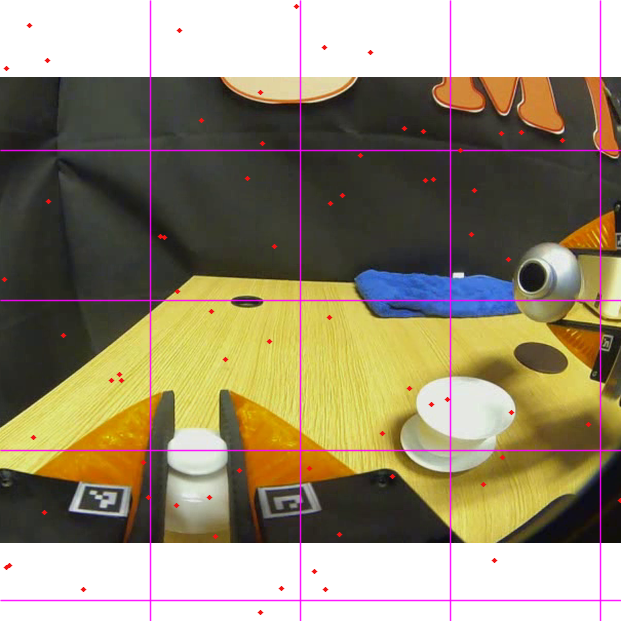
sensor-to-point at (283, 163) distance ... 54.8 centimetres
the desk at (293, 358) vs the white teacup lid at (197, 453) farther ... The desk
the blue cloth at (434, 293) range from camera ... 58.2 centimetres
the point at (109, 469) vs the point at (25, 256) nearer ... The point at (109, 469)
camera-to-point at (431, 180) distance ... 56.3 centimetres
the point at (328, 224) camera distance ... 60.7 centimetres
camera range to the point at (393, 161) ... 54.9 centimetres
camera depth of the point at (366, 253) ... 64.0 centimetres
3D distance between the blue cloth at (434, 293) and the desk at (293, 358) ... 32.7 centimetres
